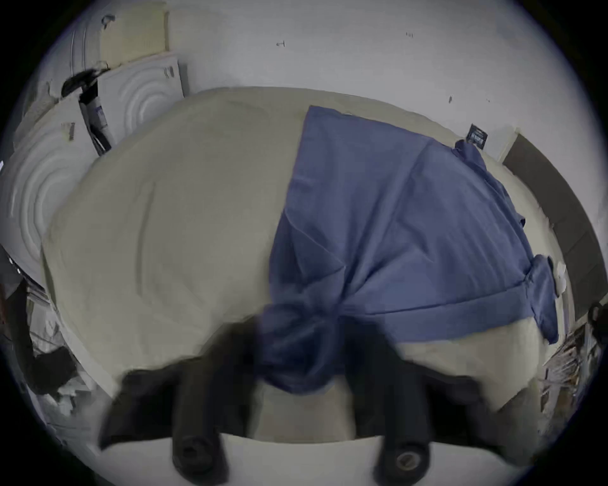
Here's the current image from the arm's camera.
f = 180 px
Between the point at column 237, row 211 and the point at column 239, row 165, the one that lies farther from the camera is the point at column 239, row 165.
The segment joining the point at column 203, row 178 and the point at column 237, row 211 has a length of 8.4 centimetres.
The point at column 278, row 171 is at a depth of 20.7 centimetres.
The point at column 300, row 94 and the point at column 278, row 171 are 59.3 centimetres apart.
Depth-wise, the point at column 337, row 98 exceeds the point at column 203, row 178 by 36.8 centimetres.
